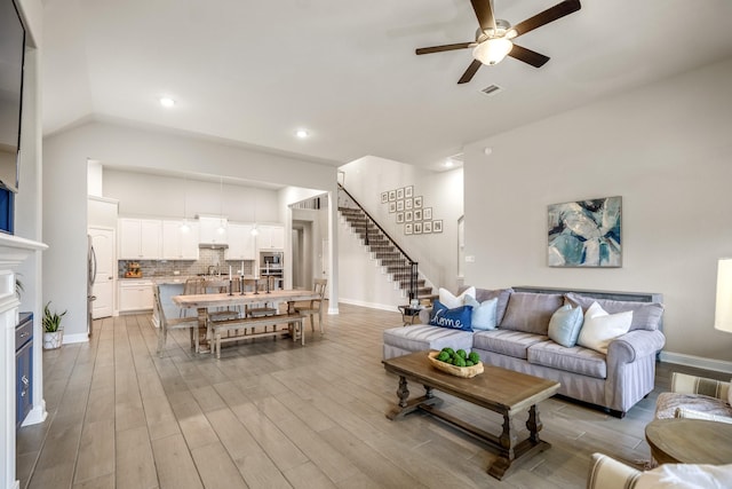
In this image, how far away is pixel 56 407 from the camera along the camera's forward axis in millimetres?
2967

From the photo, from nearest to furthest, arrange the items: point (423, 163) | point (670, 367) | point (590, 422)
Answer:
point (590, 422) → point (670, 367) → point (423, 163)

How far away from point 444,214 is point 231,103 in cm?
525

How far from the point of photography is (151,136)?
229 inches

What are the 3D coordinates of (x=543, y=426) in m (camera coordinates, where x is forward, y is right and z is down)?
(2.63, 1.35, 1.38)

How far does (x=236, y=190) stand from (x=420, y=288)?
600 cm

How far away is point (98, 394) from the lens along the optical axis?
3.25 meters

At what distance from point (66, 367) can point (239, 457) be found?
10.6 feet

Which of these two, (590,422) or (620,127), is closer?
(590,422)

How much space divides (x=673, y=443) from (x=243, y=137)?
6346 mm

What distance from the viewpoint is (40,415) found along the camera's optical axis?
2709mm

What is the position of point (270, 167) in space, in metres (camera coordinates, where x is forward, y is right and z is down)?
(7.06, -1.95, -1.56)

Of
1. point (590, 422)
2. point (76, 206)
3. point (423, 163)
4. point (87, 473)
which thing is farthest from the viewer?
point (423, 163)

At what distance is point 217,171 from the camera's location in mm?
6395

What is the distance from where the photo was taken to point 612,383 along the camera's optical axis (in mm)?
2744

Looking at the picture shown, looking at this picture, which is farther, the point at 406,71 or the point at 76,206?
the point at 76,206

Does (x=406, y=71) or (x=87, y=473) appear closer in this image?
(x=87, y=473)

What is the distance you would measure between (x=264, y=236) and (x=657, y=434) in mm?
9610

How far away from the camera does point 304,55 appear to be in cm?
367

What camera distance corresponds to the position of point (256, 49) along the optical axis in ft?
11.7

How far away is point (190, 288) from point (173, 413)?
335 cm

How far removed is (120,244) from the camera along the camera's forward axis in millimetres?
7891

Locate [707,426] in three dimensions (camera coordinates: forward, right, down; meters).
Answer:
(1.47, 1.45, 0.77)
